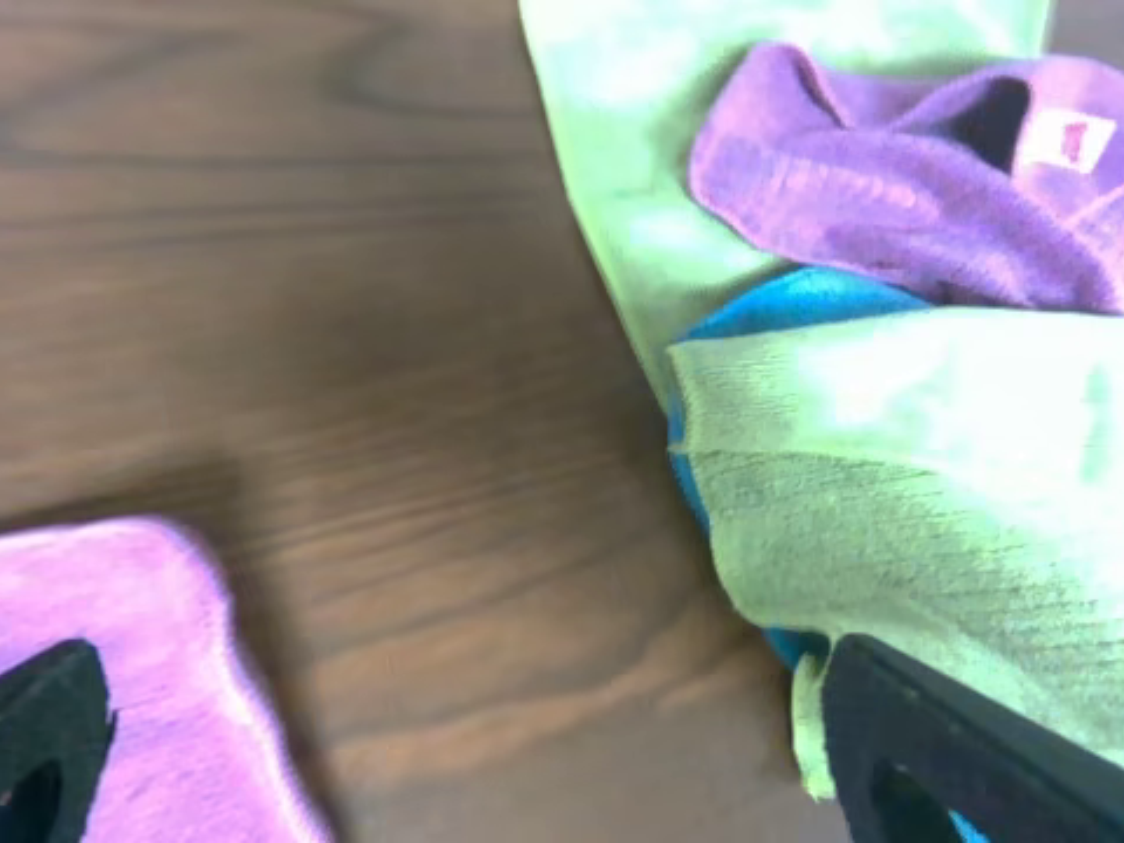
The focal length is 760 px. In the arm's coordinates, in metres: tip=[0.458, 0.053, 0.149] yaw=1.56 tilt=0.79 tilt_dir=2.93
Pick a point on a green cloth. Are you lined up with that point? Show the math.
Green cloth: at (947, 455)
Spot straight below the gripper: (358, 692)
Gap right in the image ≈ 0.197 m
Gap up in the image ≈ 0.077 m
Image right, in the arm's axes = (cos(yaw), sin(yaw)) = (cos(1.56), sin(1.56)) = (0.011, 1.000)
Image up, in the arm's axes = (-sin(yaw), cos(yaw)) = (-1.000, 0.011)
Move = gap right * image right + gap up * image up = 0.197 * (0.011, 1.000) + 0.077 * (-1.000, 0.011) = (-0.075, 0.198) m
New position = tip + move = (0.458, 0.053) + (-0.075, 0.198) = (0.383, 0.251) m
Distance to move = sqrt((-0.075)^2 + 0.198^2) = 0.212 m
Lined up (within 0.02 m)? 0.212 >= 0.02, so no
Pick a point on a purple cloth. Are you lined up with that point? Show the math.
Purple cloth: at (972, 186)
Spot straight below the gripper: (358, 692)
Gap right in the image ≈ 0.234 m
Gap up in the image ≈ 0.192 m
Image right, in the arm's axes = (cos(yaw), sin(yaw)) = (cos(1.56), sin(1.56)) = (0.011, 1.000)
Image up, in the arm's axes = (-sin(yaw), cos(yaw)) = (-1.000, 0.011)
Move = gap right * image right + gap up * image up = 0.234 * (0.011, 1.000) + 0.192 * (-1.000, 0.011) = (-0.189, 0.236) m
New position = tip + move = (0.458, 0.053) + (-0.189, 0.236) = (0.269, 0.289) m
Distance to move = sqrt((-0.189)^2 + 0.236^2) = 0.302 m
Lined up (within 0.02 m)? 0.302 >= 0.02, so no
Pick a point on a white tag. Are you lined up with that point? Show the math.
White tag: at (1066, 136)
Spot straight below the gripper: (358, 692)
Gap right in the image ≈ 0.275 m
Gap up in the image ≈ 0.214 m
Image right, in the arm's axes = (cos(yaw), sin(yaw)) = (cos(1.56), sin(1.56)) = (0.011, 1.000)
Image up, in the arm's axes = (-sin(yaw), cos(yaw)) = (-1.000, 0.011)
Move = gap right * image right + gap up * image up = 0.275 * (0.011, 1.000) + 0.214 * (-1.000, 0.011) = (-0.211, 0.277) m
New position = tip + move = (0.458, 0.053) + (-0.211, 0.277) = (0.247, 0.330) m
Distance to move = sqrt((-0.211)^2 + 0.277^2) = 0.348 m
Lined up (within 0.02 m)? 0.348 >= 0.02, so no
